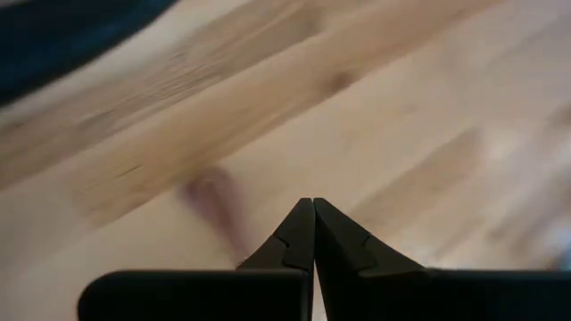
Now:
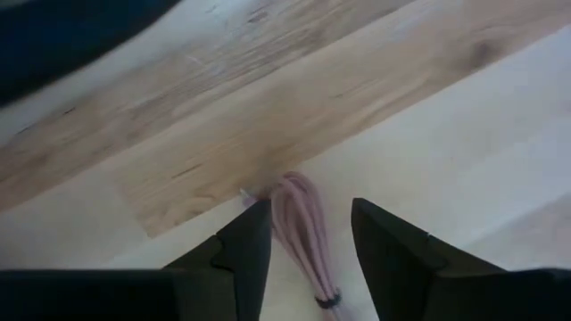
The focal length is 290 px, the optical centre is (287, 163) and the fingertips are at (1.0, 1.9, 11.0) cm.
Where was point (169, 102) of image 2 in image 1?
[110, 118]
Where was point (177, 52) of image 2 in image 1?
[117, 79]
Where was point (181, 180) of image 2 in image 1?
[124, 179]
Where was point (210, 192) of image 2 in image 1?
[147, 187]
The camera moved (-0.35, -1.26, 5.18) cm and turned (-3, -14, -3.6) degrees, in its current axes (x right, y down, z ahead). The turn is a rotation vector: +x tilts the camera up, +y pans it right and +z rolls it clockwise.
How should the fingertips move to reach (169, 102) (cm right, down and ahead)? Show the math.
Same point in image 1: (110, 118)
Lens distortion: small
Corrected for the turn = (110, 118) rotated by (3, 14, 3.6) degrees = (198, 100)
Shift in x = 198 - 169 = 29 px
Pixels from centre = 198 - 287 = -89 px
Depth = (focal length * move right - pixels from centre * move ahead) / shift = (290 * (-0.35) - (-89) * 5.18) / 29 = (-101.5 - (-461.02)) / 29 = 359.52 / 29 = 12.4 cm
Right of the camera = (x - centre x) * depth / focal length = (169 - 287) * 12.4 / 290 = -5.0 cm
Down from the camera = (y - centre y) * depth / focal length = (102 - 163) * 12.4 / 290 = -2.6 cm
Offset = (right, down, depth) - fingertips = (-5.0, -2.6, 12.4) - (1.0, 1.9, 11.0) = (-6.0, -4.5, 1.4) cm
Between the fingers? no
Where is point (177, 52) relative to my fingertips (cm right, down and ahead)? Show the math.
Same point in image 1: (117, 79)
Lens distortion: small
Corrected for the turn = (117, 79) rotated by (3, 14, 3.6) degrees = (205, 64)
Shift in x = 205 - 177 = 28 px
Pixels from centre = 205 - 287 = -82 px
Depth = (focal length * move right - pixels from centre * move ahead) / shift = (290 * (-0.35) - (-82) * 5.18) / 28 = (-101.5 - (-424.76)) / 28 = 323.26 / 28 = 11.5 cm
Right of the camera = (x - centre x) * depth / focal length = (177 - 287) * 11.5 / 290 = -4.4 cm
Down from the camera = (y - centre y) * depth / focal length = (52 - 163) * 11.5 / 290 = -4.4 cm
Offset = (right, down, depth) - fingertips = (-4.4, -4.4, 11.5) - (1.0, 1.9, 11.0) = (-5.4, -6.3, 0.5) cm
Between the fingers? no
